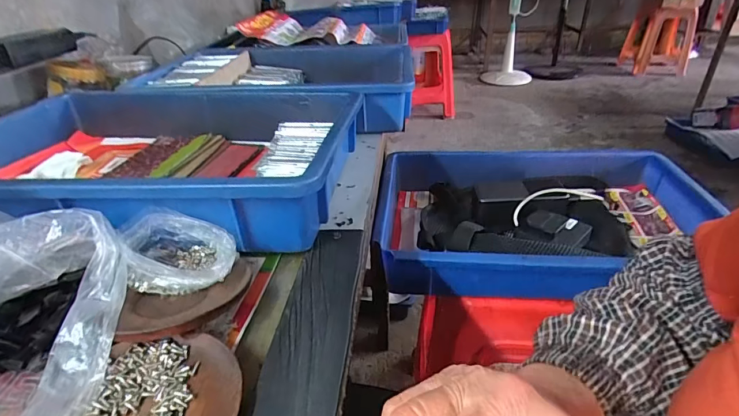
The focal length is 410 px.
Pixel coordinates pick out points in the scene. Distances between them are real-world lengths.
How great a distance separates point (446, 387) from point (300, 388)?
106 mm

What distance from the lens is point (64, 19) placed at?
779 millimetres

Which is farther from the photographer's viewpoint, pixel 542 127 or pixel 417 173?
pixel 542 127

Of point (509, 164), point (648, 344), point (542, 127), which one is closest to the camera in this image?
point (648, 344)

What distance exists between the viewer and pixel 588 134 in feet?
7.340

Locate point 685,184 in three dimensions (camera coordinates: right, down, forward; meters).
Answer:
(0.449, -0.034, 0.582)

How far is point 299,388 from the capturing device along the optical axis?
0.244 meters

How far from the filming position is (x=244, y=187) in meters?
0.305

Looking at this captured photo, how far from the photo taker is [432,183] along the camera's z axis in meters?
0.690

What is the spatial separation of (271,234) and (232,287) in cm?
5.2

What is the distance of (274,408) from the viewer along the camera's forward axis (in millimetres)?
232

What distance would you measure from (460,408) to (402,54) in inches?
29.07

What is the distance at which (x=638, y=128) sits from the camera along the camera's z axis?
2224 mm

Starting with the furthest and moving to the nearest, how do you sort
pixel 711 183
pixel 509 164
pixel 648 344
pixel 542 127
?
1. pixel 542 127
2. pixel 711 183
3. pixel 509 164
4. pixel 648 344

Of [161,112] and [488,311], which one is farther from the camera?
[161,112]

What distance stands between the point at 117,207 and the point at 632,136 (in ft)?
8.235

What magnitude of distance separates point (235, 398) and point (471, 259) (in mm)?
296

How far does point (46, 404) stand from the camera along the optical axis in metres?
0.230

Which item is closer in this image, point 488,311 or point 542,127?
point 488,311

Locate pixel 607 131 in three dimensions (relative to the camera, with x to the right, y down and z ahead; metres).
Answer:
(1.299, -0.417, 2.238)

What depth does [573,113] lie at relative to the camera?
2424 millimetres

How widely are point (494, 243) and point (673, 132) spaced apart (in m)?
1.924

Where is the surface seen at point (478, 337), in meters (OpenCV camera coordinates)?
(0.141, 0.168, 0.528)
